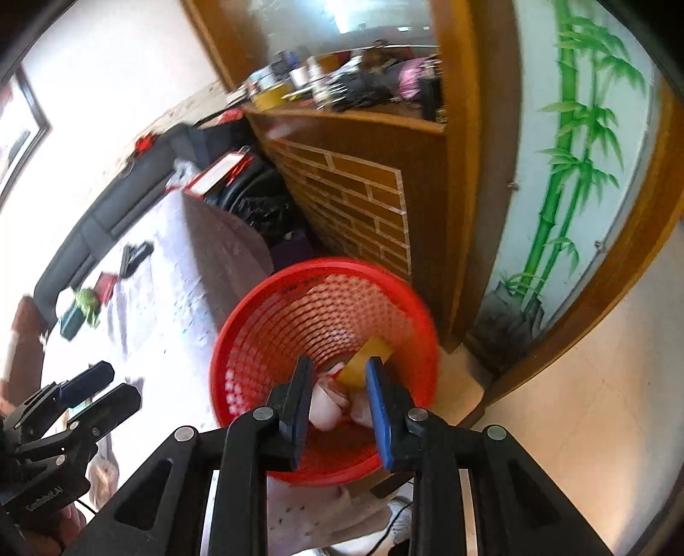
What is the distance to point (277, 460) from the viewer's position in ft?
0.213

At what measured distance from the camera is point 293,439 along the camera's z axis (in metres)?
0.072

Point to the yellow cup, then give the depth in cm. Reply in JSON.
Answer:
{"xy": [355, 368], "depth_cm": 30.7}

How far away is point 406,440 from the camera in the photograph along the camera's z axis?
6.6cm

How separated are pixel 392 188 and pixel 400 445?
48.4 cm

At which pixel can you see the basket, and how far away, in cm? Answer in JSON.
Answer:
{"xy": [265, 308], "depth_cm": 27.8}

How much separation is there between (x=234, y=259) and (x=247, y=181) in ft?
1.681

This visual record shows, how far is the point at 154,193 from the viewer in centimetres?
117.9

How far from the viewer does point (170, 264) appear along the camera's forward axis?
42.2 cm

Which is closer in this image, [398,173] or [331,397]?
[331,397]

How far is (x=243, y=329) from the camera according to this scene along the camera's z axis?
265 mm

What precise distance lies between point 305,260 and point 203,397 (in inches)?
37.76

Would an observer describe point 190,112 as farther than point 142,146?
Yes

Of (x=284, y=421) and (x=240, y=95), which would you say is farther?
(x=240, y=95)

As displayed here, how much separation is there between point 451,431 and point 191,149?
1601mm

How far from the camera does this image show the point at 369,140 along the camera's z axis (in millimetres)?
406

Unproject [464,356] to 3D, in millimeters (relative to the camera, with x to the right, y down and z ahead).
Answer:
(477, 234, 890)

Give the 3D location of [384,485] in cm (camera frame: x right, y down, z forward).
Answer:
(8.1, 32.5, 35.7)

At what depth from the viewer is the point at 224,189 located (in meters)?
1.028
